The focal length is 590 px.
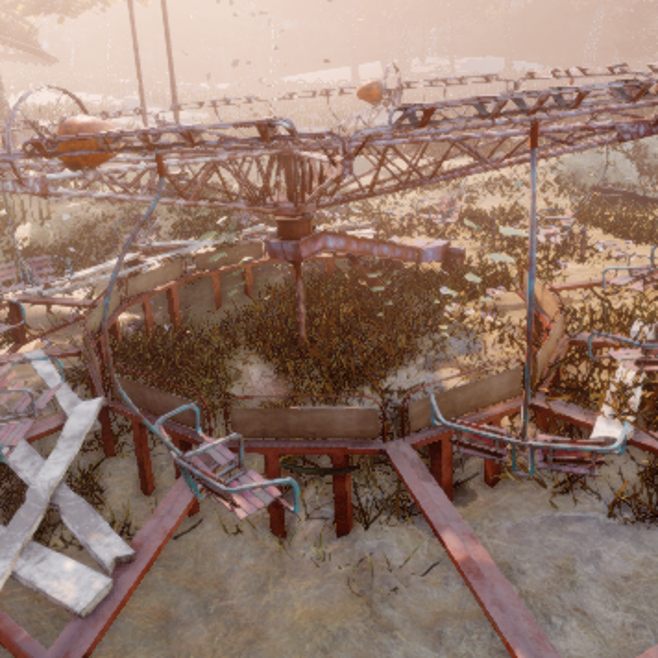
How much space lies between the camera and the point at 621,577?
5.94 meters

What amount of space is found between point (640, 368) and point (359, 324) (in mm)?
4940

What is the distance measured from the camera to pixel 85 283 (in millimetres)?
11239

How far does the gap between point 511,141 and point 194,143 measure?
23.9 metres

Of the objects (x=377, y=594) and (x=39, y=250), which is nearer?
(x=377, y=594)

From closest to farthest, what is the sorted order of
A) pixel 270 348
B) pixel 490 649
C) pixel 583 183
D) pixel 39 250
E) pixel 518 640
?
pixel 518 640
pixel 490 649
pixel 270 348
pixel 39 250
pixel 583 183

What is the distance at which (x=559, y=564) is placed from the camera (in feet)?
19.7

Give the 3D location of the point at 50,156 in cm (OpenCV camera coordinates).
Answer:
(-195, -121, 377)

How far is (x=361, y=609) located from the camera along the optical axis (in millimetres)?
5847

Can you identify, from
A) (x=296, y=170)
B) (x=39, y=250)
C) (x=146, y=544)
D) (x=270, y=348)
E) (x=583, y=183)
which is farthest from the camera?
(x=583, y=183)

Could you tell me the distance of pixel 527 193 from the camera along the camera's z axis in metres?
19.0

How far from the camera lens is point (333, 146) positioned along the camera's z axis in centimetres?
748

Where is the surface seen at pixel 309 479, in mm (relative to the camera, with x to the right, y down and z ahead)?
(-301, 1733, 7515)

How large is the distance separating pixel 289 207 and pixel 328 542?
4.16m

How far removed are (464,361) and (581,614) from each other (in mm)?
4202

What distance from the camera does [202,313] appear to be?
12.4 m

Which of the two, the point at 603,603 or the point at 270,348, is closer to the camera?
the point at 603,603

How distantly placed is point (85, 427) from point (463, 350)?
585 cm

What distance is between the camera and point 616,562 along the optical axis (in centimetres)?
607

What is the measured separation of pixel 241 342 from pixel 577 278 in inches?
269

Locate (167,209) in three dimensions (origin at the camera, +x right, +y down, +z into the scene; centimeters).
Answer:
(-492, -362, 1709)

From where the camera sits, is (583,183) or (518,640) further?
(583,183)

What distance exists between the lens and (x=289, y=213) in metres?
8.10
